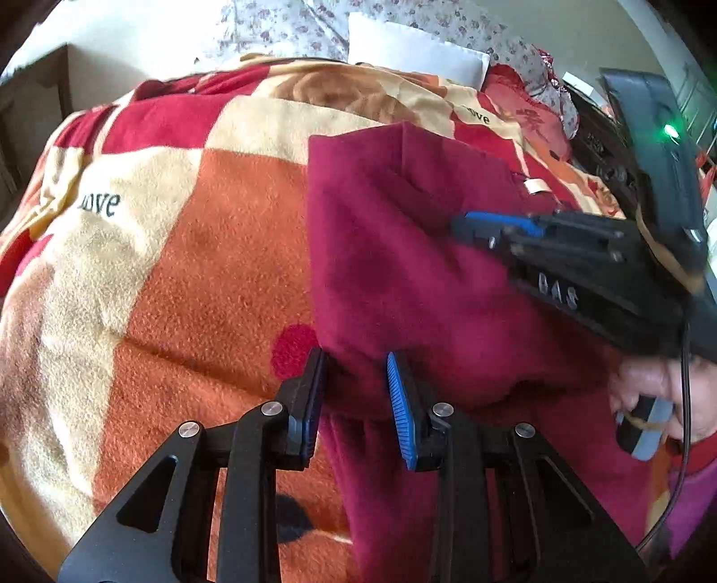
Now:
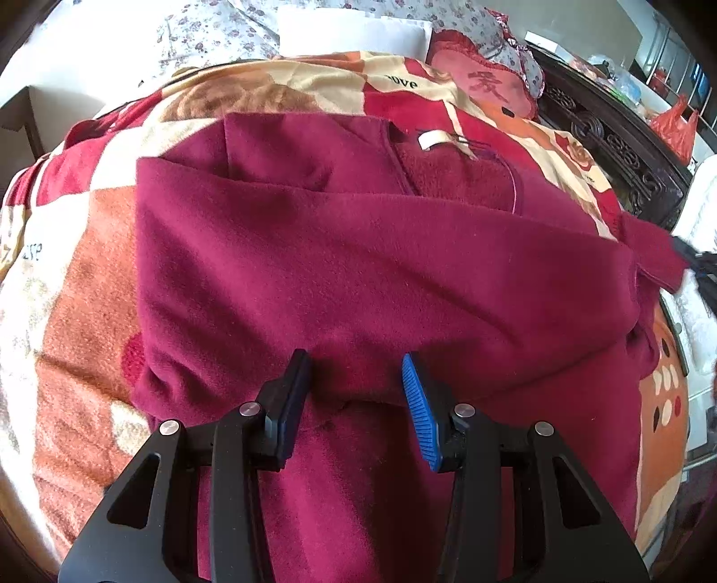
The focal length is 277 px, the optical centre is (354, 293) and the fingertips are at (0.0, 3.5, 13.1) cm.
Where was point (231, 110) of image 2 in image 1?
[349, 109]
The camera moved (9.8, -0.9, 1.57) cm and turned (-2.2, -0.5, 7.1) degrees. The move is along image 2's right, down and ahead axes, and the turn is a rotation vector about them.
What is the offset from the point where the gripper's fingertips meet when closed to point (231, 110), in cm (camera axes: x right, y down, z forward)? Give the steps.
In image 1: (349, 109)
Lens distortion: too large to triangulate
Depth ≈ 21.5 cm
Right of the camera ≈ -12.5 cm
Down from the camera ≈ -18.6 cm
From the fingertips = (right, down, depth) - fingertips = (-12.5, -18.6, 21.5) - (0.0, 3.5, 13.1) = (-12.5, -22.1, 8.4) cm
Between the fingers? no
